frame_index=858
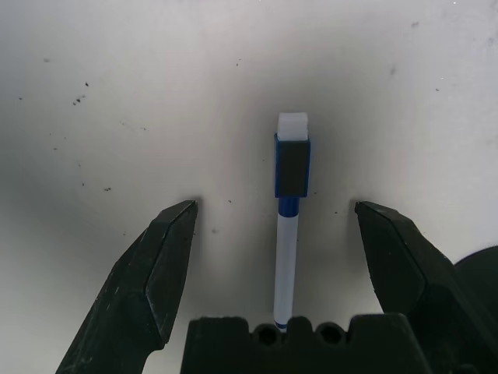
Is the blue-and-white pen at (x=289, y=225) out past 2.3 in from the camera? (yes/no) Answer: Yes
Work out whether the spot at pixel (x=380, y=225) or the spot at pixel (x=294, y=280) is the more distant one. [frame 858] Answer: The spot at pixel (x=294, y=280)
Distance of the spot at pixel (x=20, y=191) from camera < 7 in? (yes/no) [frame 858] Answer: Yes
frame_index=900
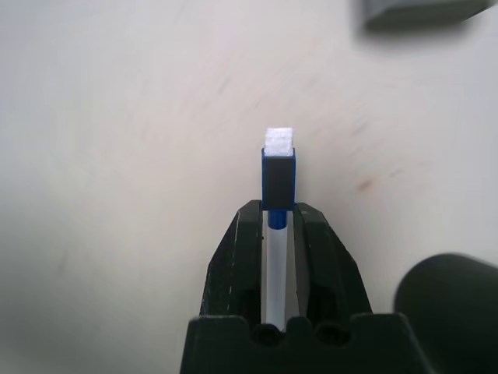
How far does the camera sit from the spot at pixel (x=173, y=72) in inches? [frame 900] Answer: 5.7 in
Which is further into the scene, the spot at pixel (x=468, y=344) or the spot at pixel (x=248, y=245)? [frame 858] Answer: The spot at pixel (x=248, y=245)
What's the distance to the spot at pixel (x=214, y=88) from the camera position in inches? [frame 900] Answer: 5.8 in
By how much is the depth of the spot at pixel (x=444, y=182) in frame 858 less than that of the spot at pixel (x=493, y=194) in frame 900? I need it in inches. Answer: 1.3 in
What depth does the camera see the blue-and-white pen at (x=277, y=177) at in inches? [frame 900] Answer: 4.5 in
